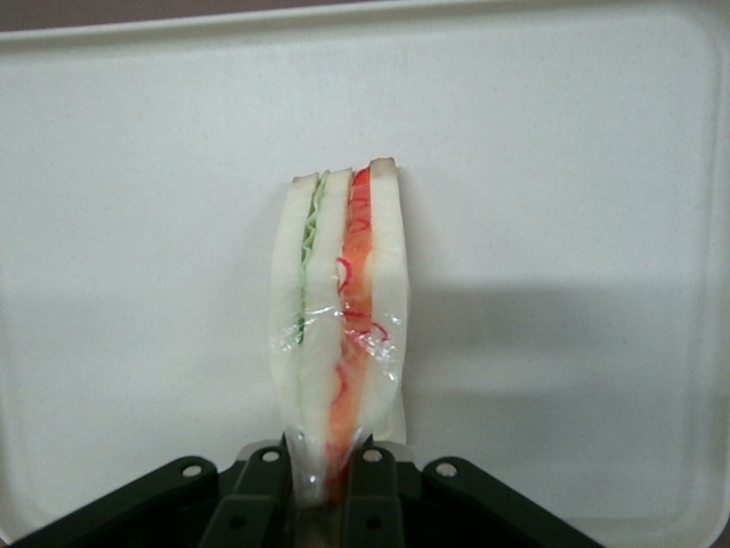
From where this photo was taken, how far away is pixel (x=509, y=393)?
~218 millimetres
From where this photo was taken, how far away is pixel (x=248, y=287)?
~220 millimetres
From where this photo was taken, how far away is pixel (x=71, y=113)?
~214 millimetres
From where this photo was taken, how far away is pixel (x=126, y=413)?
~235 millimetres
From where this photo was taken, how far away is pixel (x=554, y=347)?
~213 millimetres
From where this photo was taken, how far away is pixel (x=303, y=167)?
~210 millimetres
